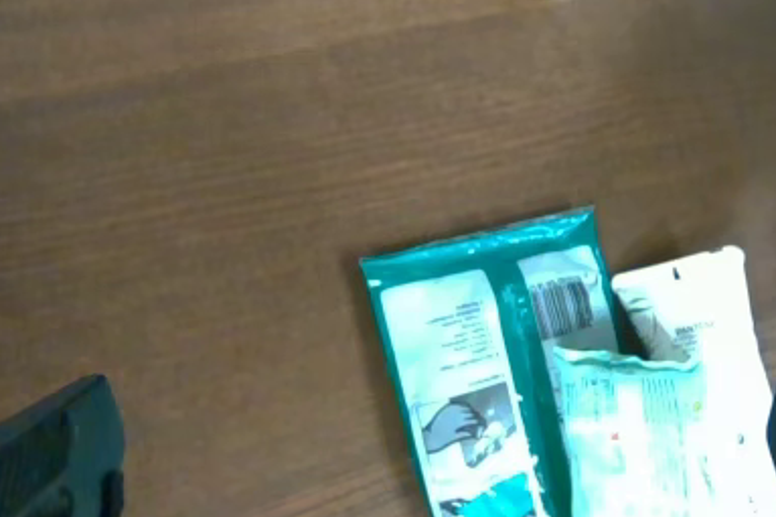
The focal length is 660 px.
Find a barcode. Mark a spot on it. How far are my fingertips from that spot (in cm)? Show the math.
Where the fingertips would meet: at (443, 409), depth ~ 9.5 cm
Barcode: at (562, 305), depth ~ 37.5 cm
Ahead = object depth - fingertip depth = 37.5 - 9.5 = 28.0 cm
Right of the fingertips ~ 6.5 cm
Down from the fingertips ~ 4.0 cm
Distance = sqrt(ahead**2 + right**2 + down**2) = sqrt(28.0**2 + 6.5**2 + 4.0**2) = 29.0 cm
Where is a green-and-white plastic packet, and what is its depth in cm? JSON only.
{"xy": [485, 297], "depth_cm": 36.3}
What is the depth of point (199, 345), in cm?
34.8
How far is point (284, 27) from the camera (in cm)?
40.3
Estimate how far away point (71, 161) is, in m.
0.360
